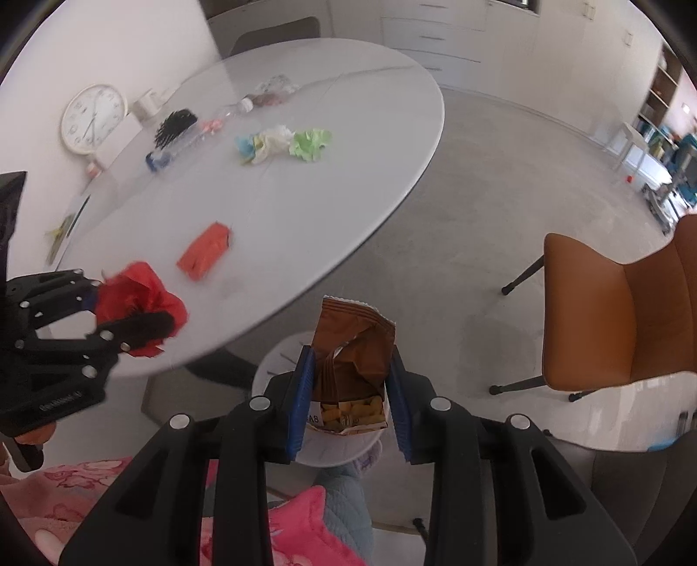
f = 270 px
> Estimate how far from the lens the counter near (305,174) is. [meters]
0.353m.
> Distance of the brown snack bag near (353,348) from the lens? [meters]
Depth: 0.114m.
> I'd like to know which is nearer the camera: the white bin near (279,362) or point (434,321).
Looks like the white bin near (279,362).
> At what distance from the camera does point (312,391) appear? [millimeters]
It's 107mm away.
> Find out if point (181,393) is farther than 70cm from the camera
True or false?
True
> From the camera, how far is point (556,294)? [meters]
That's 0.546m.
